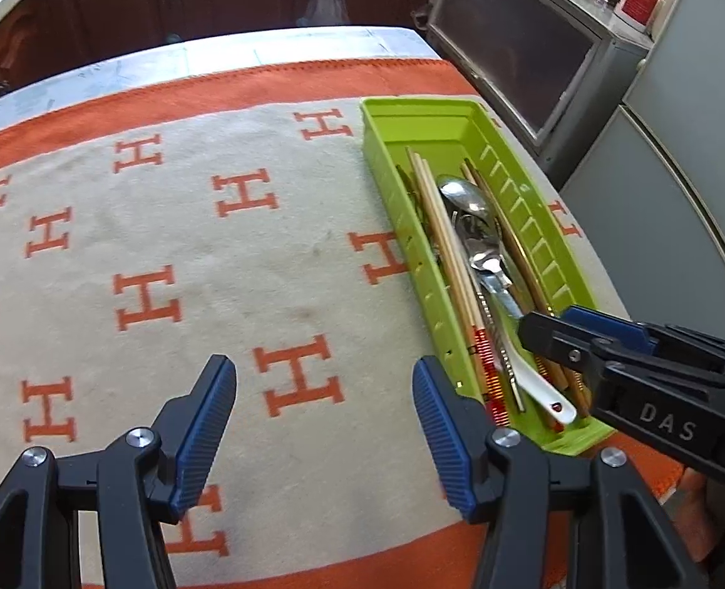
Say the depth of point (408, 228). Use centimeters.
About 25 centimeters.
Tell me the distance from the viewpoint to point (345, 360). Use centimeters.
24 centimeters or so.
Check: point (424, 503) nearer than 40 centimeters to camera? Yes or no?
yes
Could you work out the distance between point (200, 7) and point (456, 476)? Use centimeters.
About 109 centimeters apart.
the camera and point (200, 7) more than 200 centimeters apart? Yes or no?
no
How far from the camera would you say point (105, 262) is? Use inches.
Its depth is about 9 inches.
